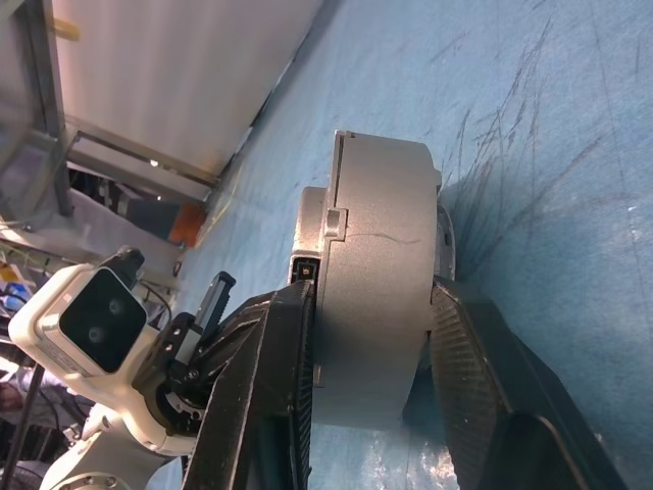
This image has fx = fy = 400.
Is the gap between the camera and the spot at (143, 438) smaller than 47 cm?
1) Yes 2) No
1
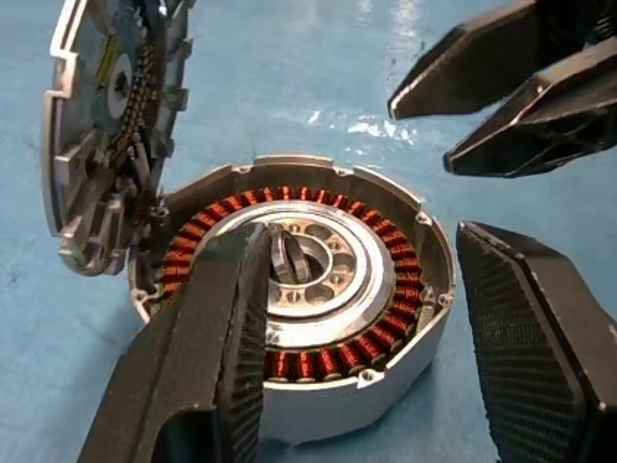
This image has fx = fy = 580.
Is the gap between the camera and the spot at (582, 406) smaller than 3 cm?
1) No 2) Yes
1
